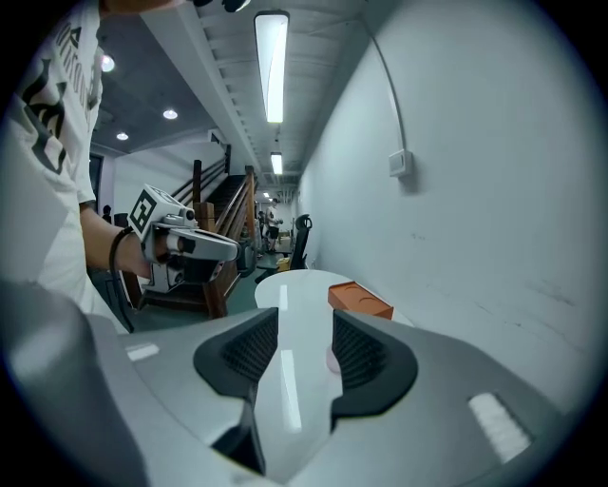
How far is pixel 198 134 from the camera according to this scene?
10.510 feet

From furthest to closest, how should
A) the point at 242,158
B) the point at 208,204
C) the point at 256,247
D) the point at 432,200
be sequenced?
the point at 256,247 > the point at 242,158 > the point at 208,204 > the point at 432,200

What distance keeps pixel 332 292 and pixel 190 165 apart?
14.010 ft

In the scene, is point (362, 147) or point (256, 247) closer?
point (362, 147)

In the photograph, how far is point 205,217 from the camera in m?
1.237

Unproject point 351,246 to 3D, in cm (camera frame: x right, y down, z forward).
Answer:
(32.6, 4.8, 100.6)

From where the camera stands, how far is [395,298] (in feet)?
1.790

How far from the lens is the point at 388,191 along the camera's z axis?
0.590 meters

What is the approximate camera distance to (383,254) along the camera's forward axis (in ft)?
2.128

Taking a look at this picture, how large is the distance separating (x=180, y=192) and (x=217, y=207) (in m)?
1.002

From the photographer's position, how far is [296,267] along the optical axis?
1668 millimetres

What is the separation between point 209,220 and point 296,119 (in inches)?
76.60

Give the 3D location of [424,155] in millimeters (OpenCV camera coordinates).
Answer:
(407, -291, 367)

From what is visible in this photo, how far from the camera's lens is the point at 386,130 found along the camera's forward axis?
1.733 feet

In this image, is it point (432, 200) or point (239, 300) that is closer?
point (432, 200)

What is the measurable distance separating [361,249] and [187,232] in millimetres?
864

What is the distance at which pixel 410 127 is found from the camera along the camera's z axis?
0.390 meters

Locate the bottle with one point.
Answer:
(332,360)
